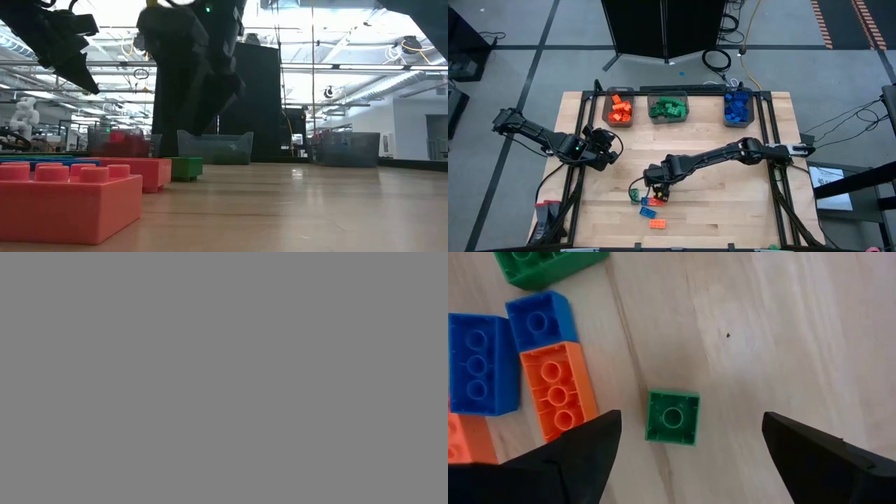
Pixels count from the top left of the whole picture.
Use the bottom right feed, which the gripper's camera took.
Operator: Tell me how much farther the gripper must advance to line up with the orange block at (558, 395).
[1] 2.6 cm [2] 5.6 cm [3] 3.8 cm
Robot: 3
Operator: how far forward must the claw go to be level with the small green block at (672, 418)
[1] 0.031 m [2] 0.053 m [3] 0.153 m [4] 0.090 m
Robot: 1
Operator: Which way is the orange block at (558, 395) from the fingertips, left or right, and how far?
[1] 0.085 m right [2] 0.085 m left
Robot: 2
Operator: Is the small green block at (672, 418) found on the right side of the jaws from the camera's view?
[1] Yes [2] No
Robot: 2
